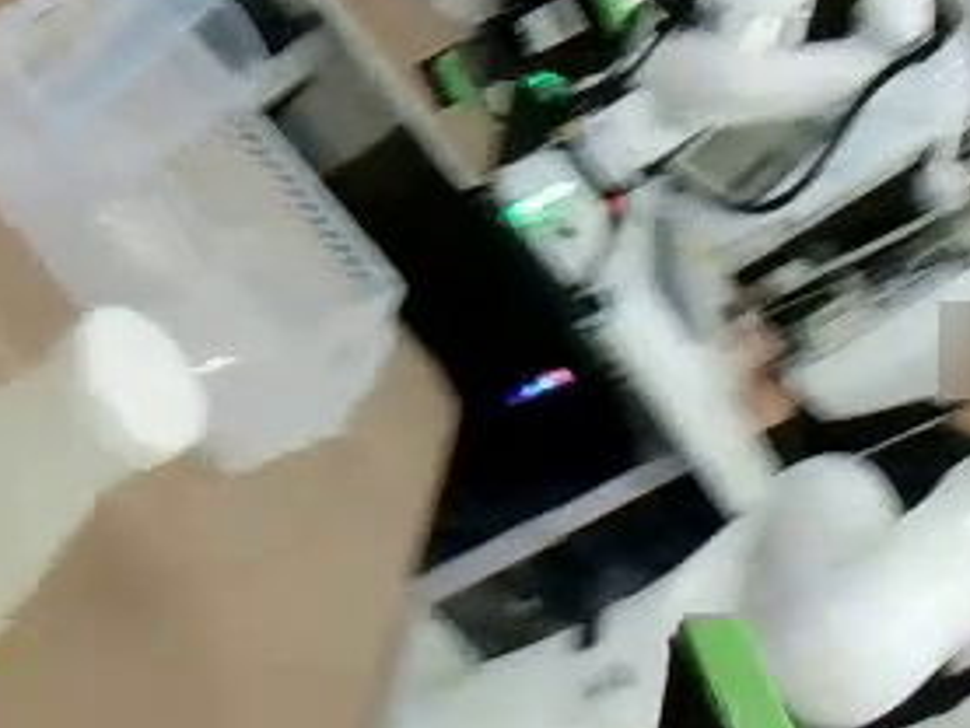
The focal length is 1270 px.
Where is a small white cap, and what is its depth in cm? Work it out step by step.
Location: (152, 407)
Edges: (102, 310), (175, 457)
Size in the image = √((175 - 102)² + (457 - 310)²) = 164 px
Physical size ≈ 5.1 cm
Distance = focal length × physical size / size in the image = 1270 × 5.1 / 164 = 39.5 cm
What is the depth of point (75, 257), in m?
0.66
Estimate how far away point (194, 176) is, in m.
0.84
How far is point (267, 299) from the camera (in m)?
0.85
